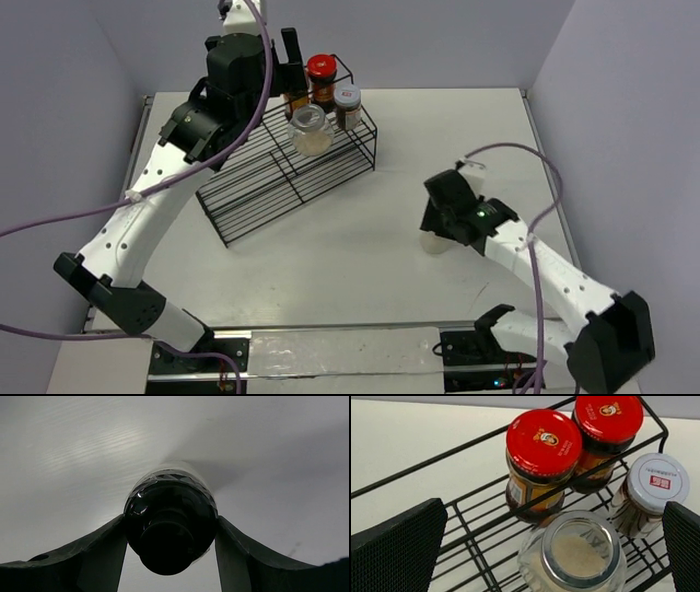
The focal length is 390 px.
How far is the red-lidded jars @ (543, 444) beyond where the jaws currently end, along the gripper axis in cm?
Answer:
13.6
What is the lateral distance, with direction, from the gripper tips to the red-lidded jars @ (543, 444) in cm? Positive means left.
Answer:
+1.6
